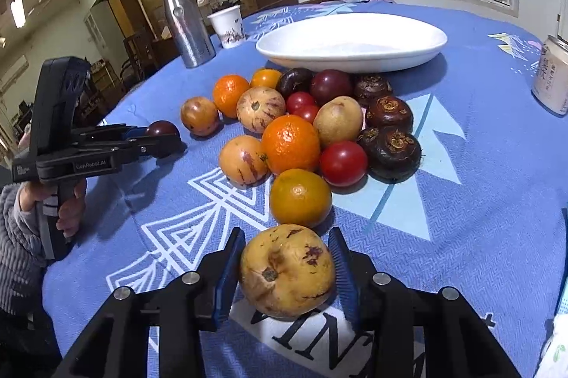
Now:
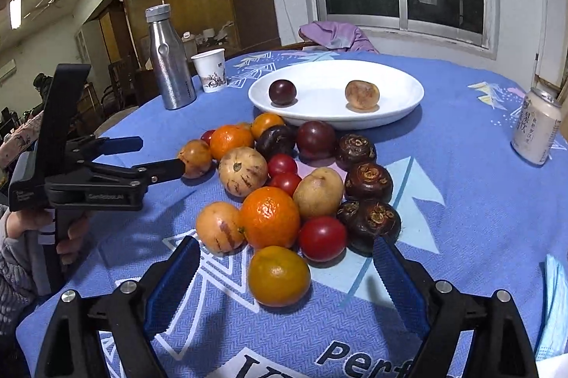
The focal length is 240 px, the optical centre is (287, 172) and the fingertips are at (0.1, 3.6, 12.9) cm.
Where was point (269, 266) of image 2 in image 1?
[290, 186]
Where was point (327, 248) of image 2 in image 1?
[348, 171]
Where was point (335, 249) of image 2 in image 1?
[356, 173]
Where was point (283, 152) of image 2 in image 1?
[300, 92]
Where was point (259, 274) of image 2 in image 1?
[280, 196]
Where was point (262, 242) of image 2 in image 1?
[283, 167]
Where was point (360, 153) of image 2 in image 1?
[379, 88]
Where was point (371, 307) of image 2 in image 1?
[394, 234]
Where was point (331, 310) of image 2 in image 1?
[354, 235]
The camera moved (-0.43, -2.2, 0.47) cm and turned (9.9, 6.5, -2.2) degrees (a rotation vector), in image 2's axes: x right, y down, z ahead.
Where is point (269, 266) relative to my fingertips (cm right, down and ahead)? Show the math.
In image 1: (290, 186)
Lens distortion: too large to triangulate
Estimated depth ≈ 12.5 cm
Right of the camera ≈ -1.0 cm
Down from the camera ≈ 5.2 cm
Offset = (right, down, depth) − fingertips = (-1.0, 5.2, 12.5) − (0.1, 3.6, 12.9) = (-1.1, 1.6, -0.4) cm
Between the fingers? maybe
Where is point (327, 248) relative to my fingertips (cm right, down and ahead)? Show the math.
In image 1: (348, 171)
Lens distortion: too large to triangulate
Estimated depth ≈ 14.4 cm
Right of the camera ≈ 2.5 cm
Down from the camera ≈ 4.8 cm
Offset = (right, down, depth) − fingertips = (2.5, 4.8, 14.4) − (0.1, 3.6, 12.9) = (2.4, 1.2, 1.5) cm
Between the fingers? maybe
